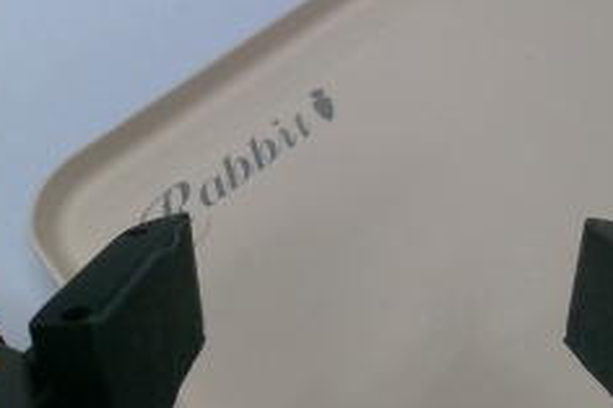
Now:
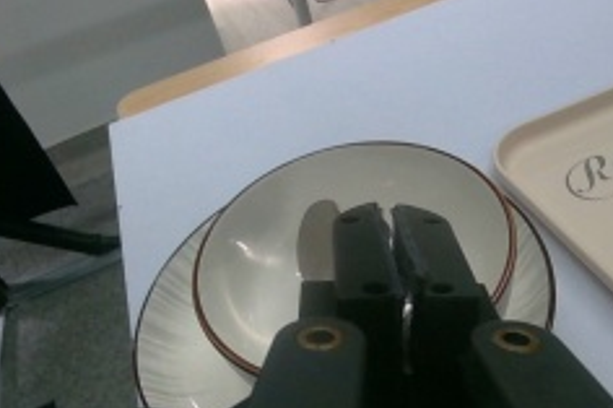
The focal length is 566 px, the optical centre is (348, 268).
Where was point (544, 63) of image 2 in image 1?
[134, 35]
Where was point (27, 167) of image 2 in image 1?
out of view
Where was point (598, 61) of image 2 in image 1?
[200, 23]
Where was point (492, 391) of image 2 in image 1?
on the gripper
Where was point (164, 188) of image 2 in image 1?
out of view
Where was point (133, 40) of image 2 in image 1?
out of view
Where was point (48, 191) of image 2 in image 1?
out of view
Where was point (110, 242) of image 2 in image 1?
out of view
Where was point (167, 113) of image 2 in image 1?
out of view
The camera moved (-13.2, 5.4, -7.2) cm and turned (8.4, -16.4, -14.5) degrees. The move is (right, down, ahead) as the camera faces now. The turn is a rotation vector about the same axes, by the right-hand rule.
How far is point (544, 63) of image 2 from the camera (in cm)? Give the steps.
Same point in image 1: (134, 35)
Lens distortion: small
With the camera's turn undone = (134, 35) rotated by (-8.4, 16.4, 14.5) degrees = (358, 114)
Shift in x = 358 - 544 = -186 px
Pixels from centre = 358 - 348 = 10 px
Depth = (focal length · move right - pixels from centre · move ahead) / shift = (566 · (-13.2) - 10 · (-7.2)) / (-186) = (-7471.2 - (-72)) / (-186) = -7399.2 / (-186) = 39.8 cm
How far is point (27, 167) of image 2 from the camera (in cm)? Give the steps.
Same point in image 1: out of view, so can't triangulate
Depth ≈ 125.9 cm
